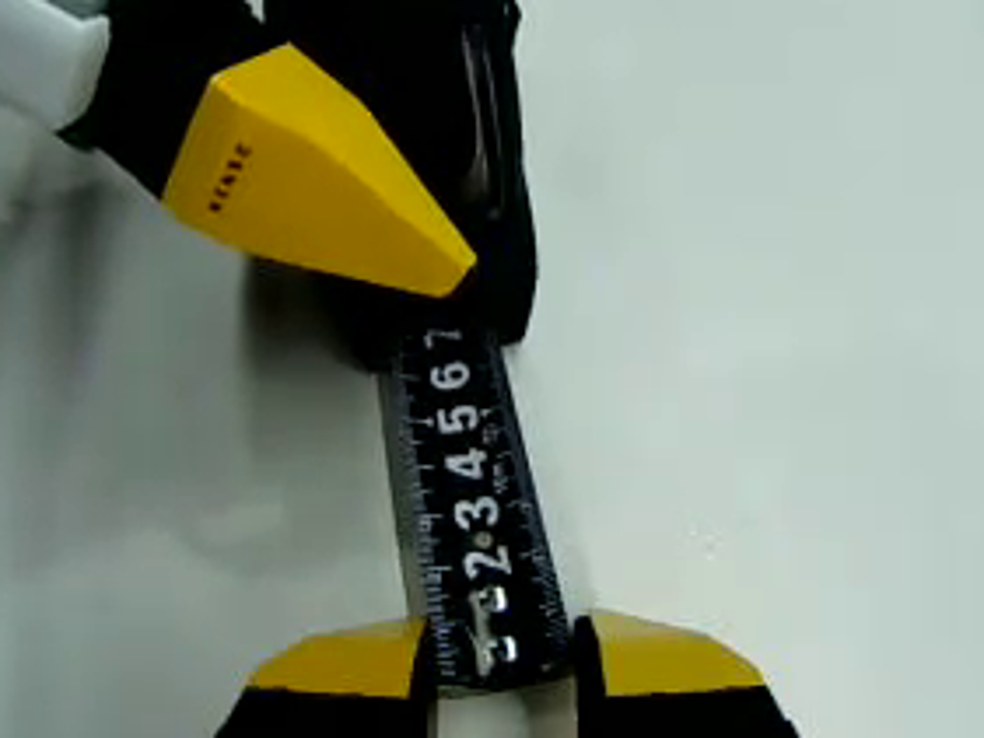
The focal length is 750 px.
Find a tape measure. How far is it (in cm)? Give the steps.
Position in the image: (467, 505)
Endpoints: (400, 527), (532, 494)
Size in pixels = √((532 − 400)² + (527 − 494)²) = 136 px
Physical size ≈ 2.3 cm
Depth = focal length × physical size / size in pixels = 750 × 2.3 / 136 = 12.7 cm
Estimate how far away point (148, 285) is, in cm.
18.1
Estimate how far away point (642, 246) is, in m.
0.179
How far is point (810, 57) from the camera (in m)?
0.225
